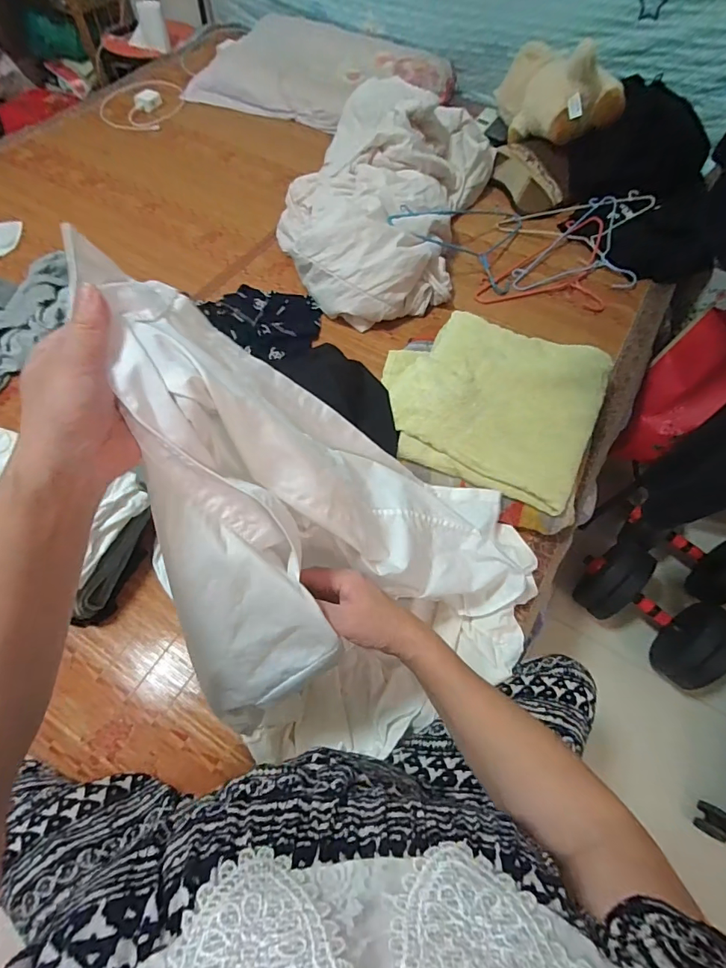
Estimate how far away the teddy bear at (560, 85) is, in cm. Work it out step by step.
Opposite edges: (495, 94), (624, 94)
Real size ≈ 33.2 cm
Size in pixels = 624 - 495 = 129 px
Focal length ≈ 440 px
Distance from the camera = focal length × real size / size in pixels = 440 × 33.2 / 129 = 113.2 cm
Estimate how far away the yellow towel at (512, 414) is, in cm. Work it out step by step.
Opposite edges: (383, 369), (592, 436)
Real size ≈ 37.4 cm
Size in pixels = √((592 - 383)² + (436 - 369)²) = 219 px
Distance from the camera = focal length × real size / size in pixels = 440 × 37.4 / 219 = 75.1 cm
